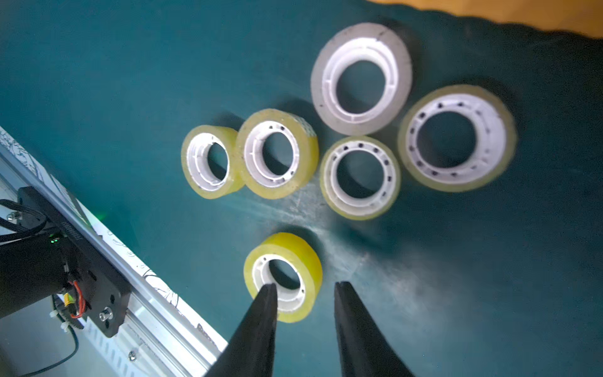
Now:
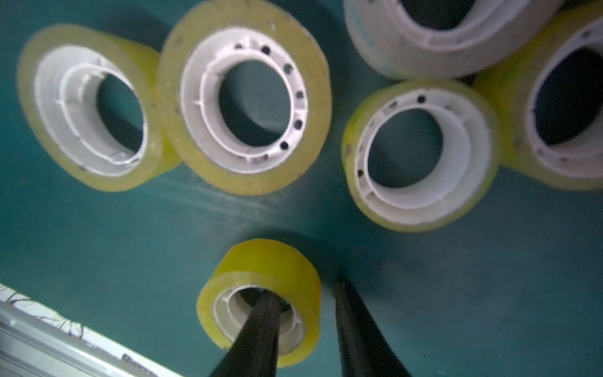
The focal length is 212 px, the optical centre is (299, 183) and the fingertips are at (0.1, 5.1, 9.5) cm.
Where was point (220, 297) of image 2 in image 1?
[253, 265]
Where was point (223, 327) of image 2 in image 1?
[256, 285]
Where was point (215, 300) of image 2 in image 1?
[251, 267]
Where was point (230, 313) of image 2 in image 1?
[262, 277]
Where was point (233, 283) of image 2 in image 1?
[266, 253]
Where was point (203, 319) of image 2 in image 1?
[247, 279]
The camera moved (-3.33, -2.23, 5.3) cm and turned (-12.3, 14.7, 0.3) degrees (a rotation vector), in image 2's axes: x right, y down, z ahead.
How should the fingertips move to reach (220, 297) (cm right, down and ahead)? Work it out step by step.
In image 1: (253, 265)
Lens distortion: small
With the camera's turn undone = (253, 265) rotated by (12.3, -14.7, -0.3) degrees = (196, 221)
Disparity in y = 221 - 297 = -76 px
Pixels from centre = 221 - 183 = 38 px
Depth = (focal length * move down - pixels from centre * move ahead) / disparity = (212 * (-2.23) - 38 * 5.3) / (-76) = (-472.76 - 201.4) / (-76) = -674.16 / (-76) = 8.9 cm
Right of the camera ~ -3.3 cm
Down from the camera ~ 4.4 cm
Offset = (right, down, depth) - fingertips = (-3.3, 4.4, 8.9) - (0.1, 5.1, 9.5) = (-3.4, -0.7, -0.6) cm
Between the fingers? maybe
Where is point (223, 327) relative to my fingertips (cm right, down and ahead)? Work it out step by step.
In image 1: (256, 285)
Lens distortion: small
With the camera's turn undone = (256, 285) rotated by (12.3, -14.7, -0.3) degrees = (201, 240)
Disparity in y = 240 - 327 = -87 px
Pixels from centre = 240 - 183 = 57 px
Depth = (focal length * move down - pixels from centre * move ahead) / disparity = (212 * (-2.23) - 57 * 5.3) / (-87) = (-472.76 - 302.1) / (-87) = -774.86 / (-87) = 8.9 cm
Right of the camera ~ -3.2 cm
Down from the camera ~ 5.7 cm
Offset = (right, down, depth) - fingertips = (-3.2, 5.7, 8.9) - (0.1, 5.1, 9.5) = (-3.3, 0.6, -0.6) cm
Between the fingers? maybe
